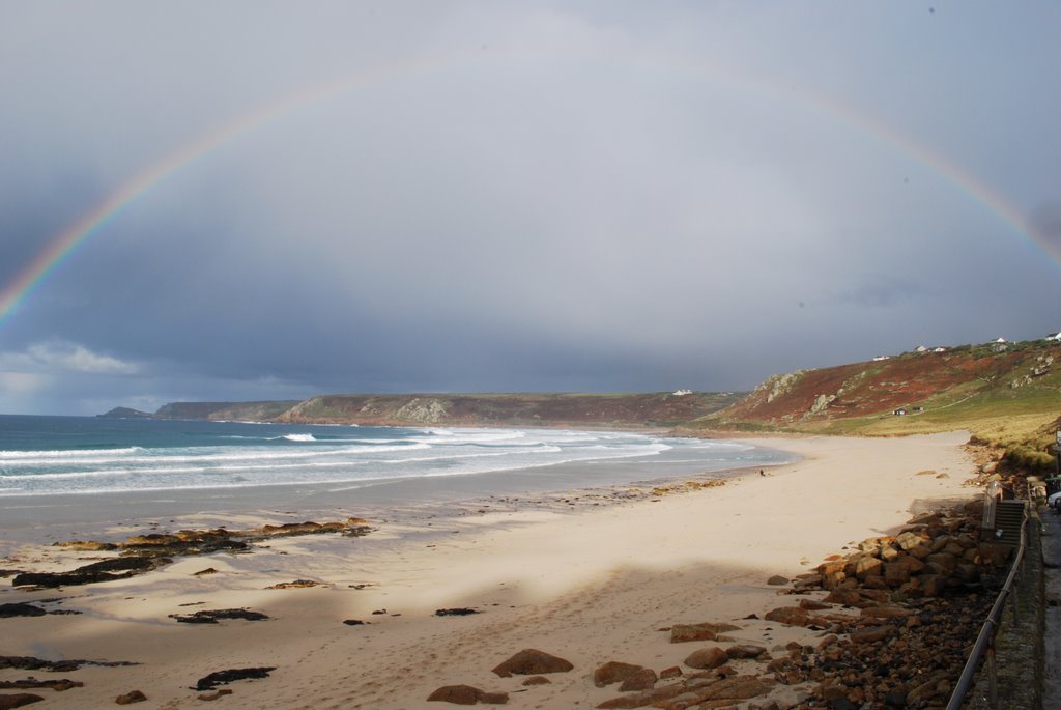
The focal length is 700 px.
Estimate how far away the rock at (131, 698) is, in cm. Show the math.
Edge pixels: (115, 701), (146, 695)
True span ≈ 34.4 cm
Apparent span = √((146 − 115)² + (701 − 695)²) = 32 px
Distance from the camera = focal length × true span ÷ apparent span = 700 × 34.4 ÷ 32 = 752.5 cm
